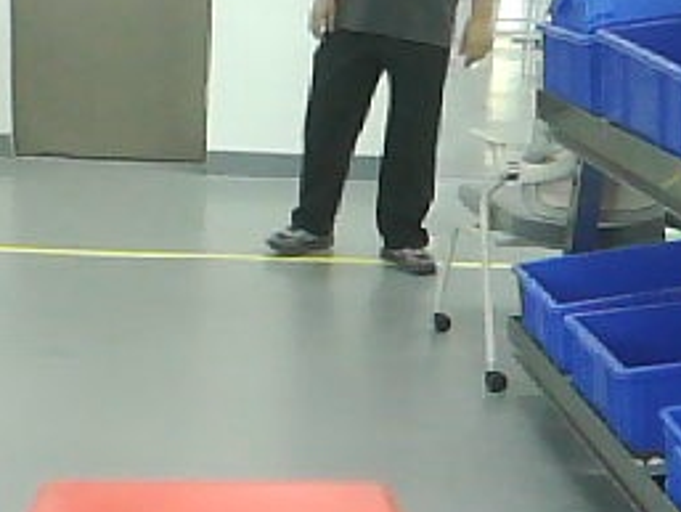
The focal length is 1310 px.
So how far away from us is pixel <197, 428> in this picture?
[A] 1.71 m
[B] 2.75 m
B
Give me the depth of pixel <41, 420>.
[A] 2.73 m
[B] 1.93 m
A
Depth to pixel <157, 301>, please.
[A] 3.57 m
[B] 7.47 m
A
